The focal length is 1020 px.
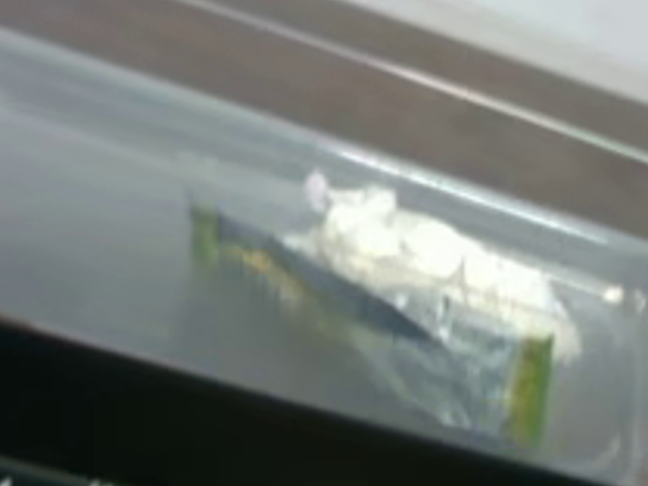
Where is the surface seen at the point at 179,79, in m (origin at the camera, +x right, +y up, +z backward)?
(-0.053, 0.063, -0.416)

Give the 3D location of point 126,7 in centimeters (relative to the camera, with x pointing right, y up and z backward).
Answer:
(-7.0, 8.7, -40.4)

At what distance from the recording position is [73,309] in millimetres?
330

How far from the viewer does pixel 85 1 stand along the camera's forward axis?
40.6 centimetres

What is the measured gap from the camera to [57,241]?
1.038 feet

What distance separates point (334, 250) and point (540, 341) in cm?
6.4

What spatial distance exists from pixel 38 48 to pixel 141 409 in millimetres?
96

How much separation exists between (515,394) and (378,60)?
148mm

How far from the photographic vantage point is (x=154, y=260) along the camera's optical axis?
31.0cm

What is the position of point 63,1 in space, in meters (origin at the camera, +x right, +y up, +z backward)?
(-0.092, 0.089, -0.407)

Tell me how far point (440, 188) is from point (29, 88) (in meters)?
0.11

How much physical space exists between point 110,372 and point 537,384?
0.12 metres

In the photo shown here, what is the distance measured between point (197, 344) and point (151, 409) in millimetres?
42

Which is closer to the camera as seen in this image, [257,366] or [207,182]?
[207,182]

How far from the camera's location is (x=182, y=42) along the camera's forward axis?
1.335 feet

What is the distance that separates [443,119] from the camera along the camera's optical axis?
0.40m

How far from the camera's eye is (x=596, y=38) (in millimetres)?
583

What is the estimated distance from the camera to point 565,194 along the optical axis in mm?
397

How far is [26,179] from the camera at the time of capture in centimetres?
30.6
